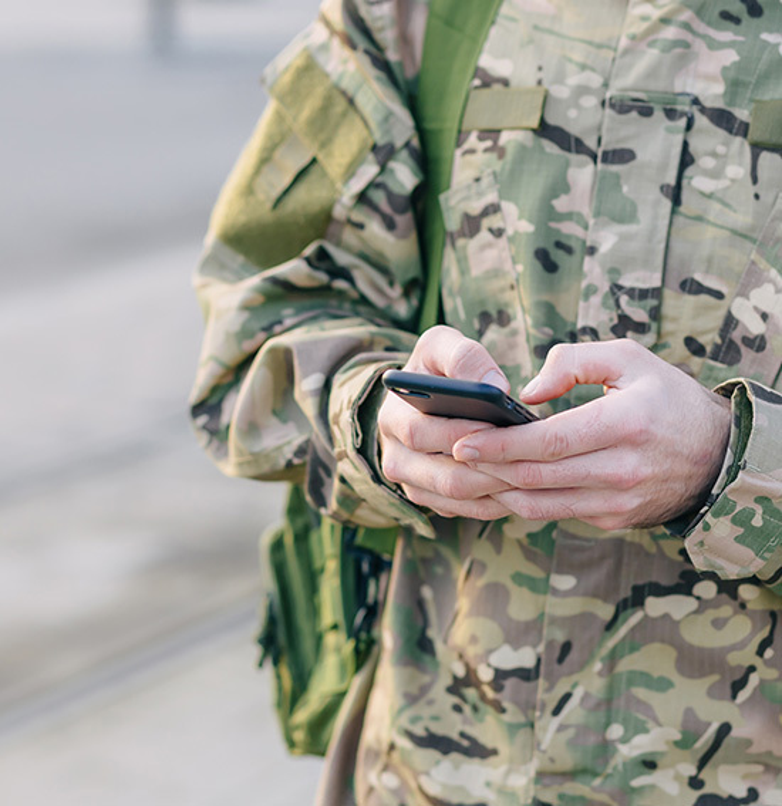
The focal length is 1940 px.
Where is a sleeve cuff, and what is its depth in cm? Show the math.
Location: (363, 447)
Endpoints: (351, 361), (383, 528)
Apparent span = √((383 - 351)² + (528 - 361)²) = 170 px
True span ≈ 11.7 cm
Distance from the camera = focal length · true span / apparent span = 1940 · 11.7 / 170 = 133.5 cm
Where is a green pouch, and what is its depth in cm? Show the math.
Location: (319, 616)
Endpoints: (302, 491), (304, 752)
Apparent span = √((304 - 302)² + (752 - 491)²) = 261 px
True span ≈ 21.4 cm
Distance from the camera = focal length · true span / apparent span = 1940 · 21.4 / 261 = 159.1 cm
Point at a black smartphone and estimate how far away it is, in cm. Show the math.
Location: (457, 398)
Endpoints: (383, 380), (539, 418)
Apparent span = √((539 - 383)² + (418 - 380)²) = 161 px
True span ≈ 9.8 cm
Distance from the camera = focal length · true span / apparent span = 1940 · 9.8 / 161 = 118.1 cm
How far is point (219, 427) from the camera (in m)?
1.466
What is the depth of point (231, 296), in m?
1.447
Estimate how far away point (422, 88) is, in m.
1.394
